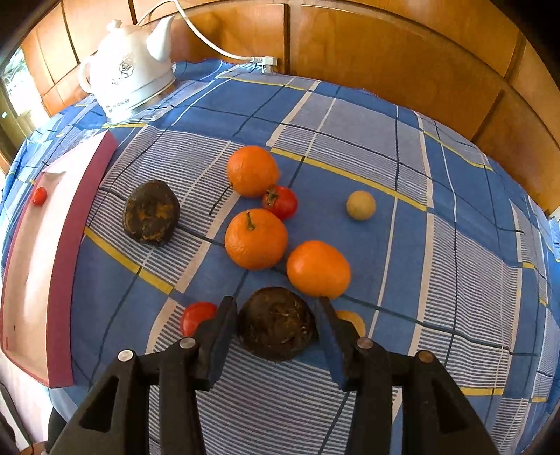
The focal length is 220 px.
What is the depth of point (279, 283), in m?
0.142
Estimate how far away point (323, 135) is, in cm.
20.8
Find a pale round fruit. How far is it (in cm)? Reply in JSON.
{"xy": [361, 205], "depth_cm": 15.3}
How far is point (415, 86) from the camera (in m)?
0.230
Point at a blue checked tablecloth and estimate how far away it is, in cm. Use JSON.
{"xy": [350, 116], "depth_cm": 22.9}
